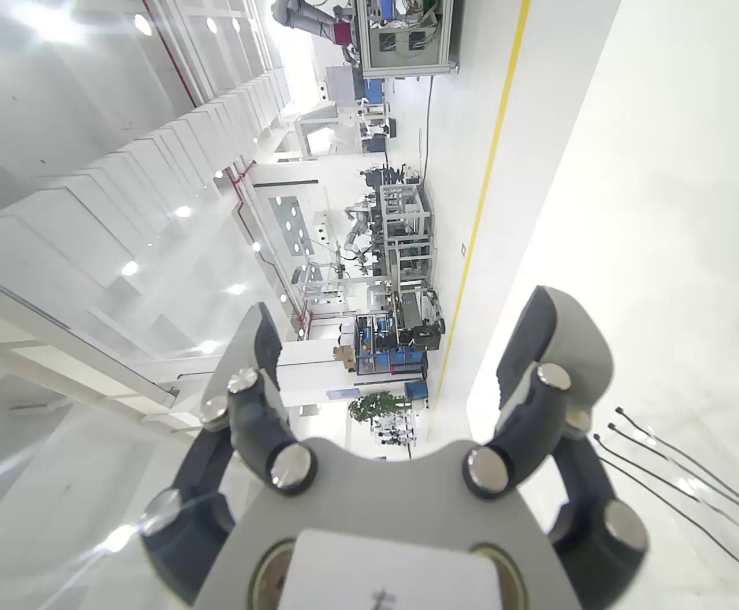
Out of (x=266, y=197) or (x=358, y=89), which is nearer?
(x=358, y=89)

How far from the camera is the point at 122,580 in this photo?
3.177m

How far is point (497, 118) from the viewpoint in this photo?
1.842 meters

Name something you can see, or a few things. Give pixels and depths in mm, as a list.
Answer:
- white label [398,569]: 44 mm

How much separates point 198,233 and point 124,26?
2.970m

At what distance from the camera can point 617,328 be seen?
262 mm

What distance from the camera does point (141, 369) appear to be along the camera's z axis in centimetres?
414.3

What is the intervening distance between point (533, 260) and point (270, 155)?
7432 millimetres

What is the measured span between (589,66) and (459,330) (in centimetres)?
259.6

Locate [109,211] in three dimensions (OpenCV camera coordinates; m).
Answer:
(-3.446, -0.909, 3.144)

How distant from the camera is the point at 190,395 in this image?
14.008 feet

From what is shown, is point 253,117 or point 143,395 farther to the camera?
point 253,117

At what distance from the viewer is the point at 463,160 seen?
8.375 ft

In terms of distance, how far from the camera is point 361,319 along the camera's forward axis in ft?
16.956

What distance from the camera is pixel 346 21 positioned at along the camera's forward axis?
2.556 metres

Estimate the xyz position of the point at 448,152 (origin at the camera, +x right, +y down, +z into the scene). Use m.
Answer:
(0.669, -1.554, 3.000)

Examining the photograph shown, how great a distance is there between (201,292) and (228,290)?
58.2 centimetres

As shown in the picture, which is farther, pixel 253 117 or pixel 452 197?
pixel 253 117
